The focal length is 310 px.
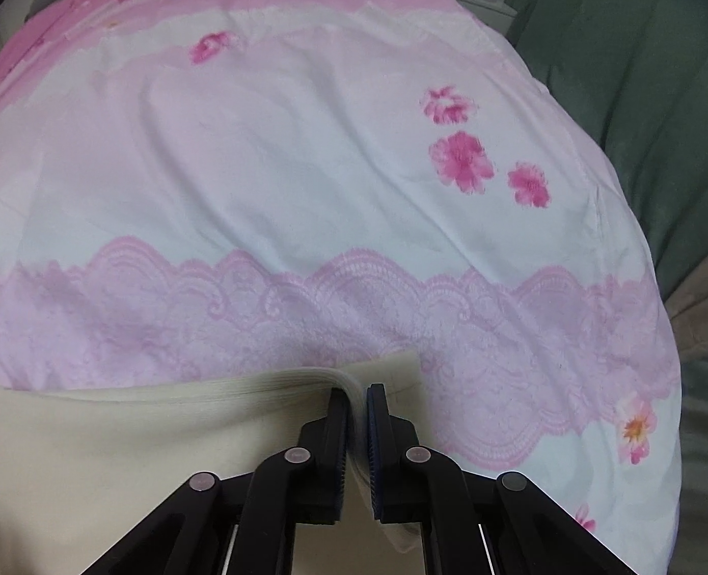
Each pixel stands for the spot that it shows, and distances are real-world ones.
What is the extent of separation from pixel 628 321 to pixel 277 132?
0.307 m

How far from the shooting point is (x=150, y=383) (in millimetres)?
141

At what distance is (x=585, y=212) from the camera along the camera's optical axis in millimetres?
191

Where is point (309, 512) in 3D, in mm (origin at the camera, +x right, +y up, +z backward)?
(-11, -53, -61)

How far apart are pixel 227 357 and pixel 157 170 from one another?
0.132m

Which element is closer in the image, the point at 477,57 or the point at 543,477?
the point at 543,477

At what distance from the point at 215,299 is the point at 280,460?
10.8 cm

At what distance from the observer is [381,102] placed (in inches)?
7.91

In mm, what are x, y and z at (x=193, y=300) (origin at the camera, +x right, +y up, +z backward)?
(-86, -6, -152)

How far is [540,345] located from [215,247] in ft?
0.686

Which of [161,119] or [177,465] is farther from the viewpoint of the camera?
[161,119]

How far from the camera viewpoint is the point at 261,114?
188 millimetres

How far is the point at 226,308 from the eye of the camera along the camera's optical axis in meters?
0.156

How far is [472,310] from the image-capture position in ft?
0.592

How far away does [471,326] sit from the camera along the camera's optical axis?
0.177 metres

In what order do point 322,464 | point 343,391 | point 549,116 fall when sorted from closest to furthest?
point 322,464 < point 343,391 < point 549,116

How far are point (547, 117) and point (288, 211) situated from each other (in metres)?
0.238

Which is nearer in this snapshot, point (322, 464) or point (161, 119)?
point (322, 464)

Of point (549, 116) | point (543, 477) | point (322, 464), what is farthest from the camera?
point (549, 116)

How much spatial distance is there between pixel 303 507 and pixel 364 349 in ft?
0.354

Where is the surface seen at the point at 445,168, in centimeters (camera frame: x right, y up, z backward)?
(6.1, 8.0, -19.3)

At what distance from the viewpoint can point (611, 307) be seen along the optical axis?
7.44 inches

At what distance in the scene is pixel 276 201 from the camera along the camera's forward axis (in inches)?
6.84
